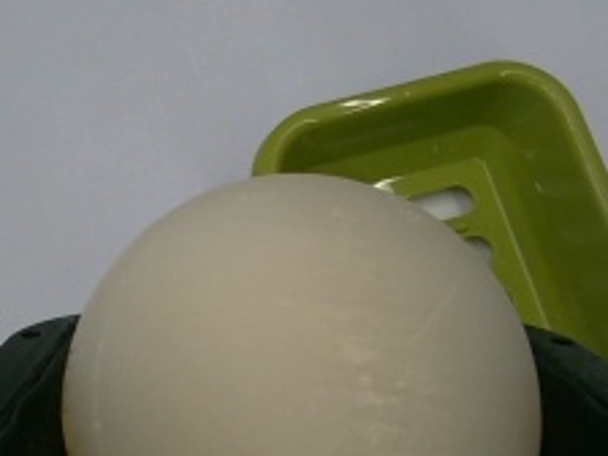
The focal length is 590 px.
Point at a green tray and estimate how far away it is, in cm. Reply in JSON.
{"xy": [470, 139], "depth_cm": 18.2}
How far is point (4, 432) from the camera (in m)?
0.07
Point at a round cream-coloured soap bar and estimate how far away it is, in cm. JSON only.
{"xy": [302, 397], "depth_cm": 7.1}
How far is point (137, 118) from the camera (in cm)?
20.7
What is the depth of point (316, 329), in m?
0.07
